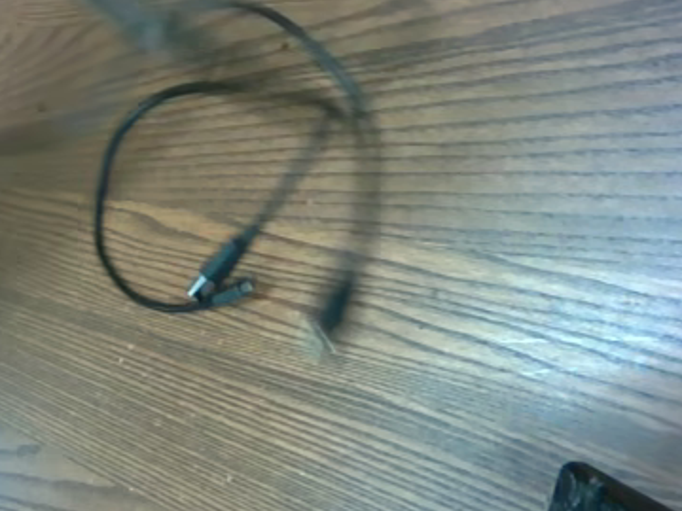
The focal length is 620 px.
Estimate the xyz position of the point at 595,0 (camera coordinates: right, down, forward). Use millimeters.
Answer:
(104, -105, 272)

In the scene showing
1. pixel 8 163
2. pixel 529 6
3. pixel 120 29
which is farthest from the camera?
pixel 8 163

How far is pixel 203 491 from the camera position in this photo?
31.4cm

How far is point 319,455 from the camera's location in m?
0.290

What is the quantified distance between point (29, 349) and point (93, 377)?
65 millimetres

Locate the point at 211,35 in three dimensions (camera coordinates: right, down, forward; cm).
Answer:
(-7.7, -13.1, 35.8)

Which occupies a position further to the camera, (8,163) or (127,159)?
(8,163)

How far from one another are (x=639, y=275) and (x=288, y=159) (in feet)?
0.550

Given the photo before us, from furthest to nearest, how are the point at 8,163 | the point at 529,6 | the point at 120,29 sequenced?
the point at 8,163, the point at 120,29, the point at 529,6

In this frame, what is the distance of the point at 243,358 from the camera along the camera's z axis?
1.034 ft

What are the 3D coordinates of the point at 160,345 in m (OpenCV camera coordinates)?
(-0.103, 0.051, 0.339)

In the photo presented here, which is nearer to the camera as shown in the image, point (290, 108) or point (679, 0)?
point (679, 0)

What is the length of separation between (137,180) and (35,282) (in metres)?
0.107

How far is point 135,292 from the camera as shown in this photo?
0.353 meters

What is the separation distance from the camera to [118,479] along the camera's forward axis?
338 mm

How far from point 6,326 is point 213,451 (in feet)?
0.632

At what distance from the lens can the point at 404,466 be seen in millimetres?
273

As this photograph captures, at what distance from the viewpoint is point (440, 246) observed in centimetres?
28.2

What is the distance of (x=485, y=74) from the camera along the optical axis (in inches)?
11.26

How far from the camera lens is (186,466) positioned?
1.049 feet

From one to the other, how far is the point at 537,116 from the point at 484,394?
0.119m

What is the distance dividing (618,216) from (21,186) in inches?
14.62

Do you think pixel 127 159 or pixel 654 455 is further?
pixel 127 159
